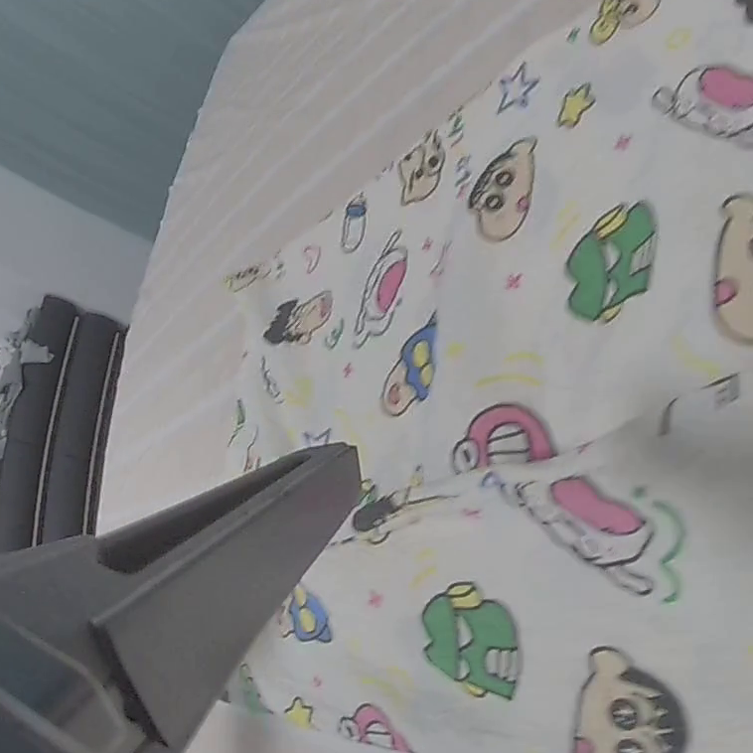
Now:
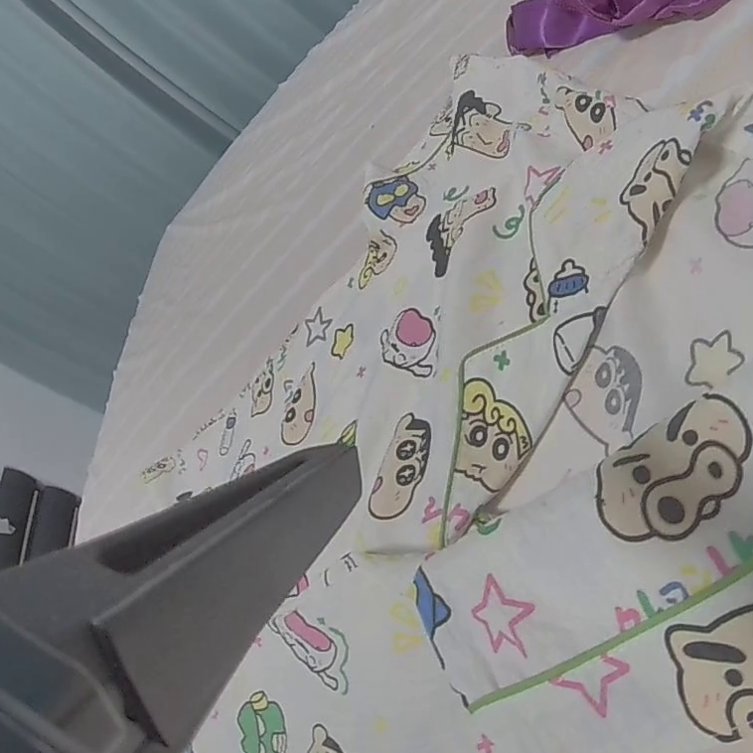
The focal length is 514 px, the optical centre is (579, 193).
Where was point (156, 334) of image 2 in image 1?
[226, 140]
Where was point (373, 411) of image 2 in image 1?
[665, 194]
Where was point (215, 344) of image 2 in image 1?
[318, 137]
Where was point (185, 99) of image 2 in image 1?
out of view
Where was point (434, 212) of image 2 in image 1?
out of view
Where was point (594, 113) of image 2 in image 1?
out of view
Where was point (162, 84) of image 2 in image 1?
out of view
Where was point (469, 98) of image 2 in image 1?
out of view
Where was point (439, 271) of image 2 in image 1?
out of view
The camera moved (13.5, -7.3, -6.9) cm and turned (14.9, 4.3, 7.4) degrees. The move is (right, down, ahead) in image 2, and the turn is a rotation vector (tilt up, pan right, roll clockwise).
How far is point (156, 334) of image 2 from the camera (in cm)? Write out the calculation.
Match in image 1: (226, 140)
Lens distortion: too large to triangulate
Depth ≈ 71.2 cm
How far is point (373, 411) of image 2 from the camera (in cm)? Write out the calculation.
Match in image 1: (665, 194)
Lens distortion: too large to triangulate
Depth ≈ 25.6 cm
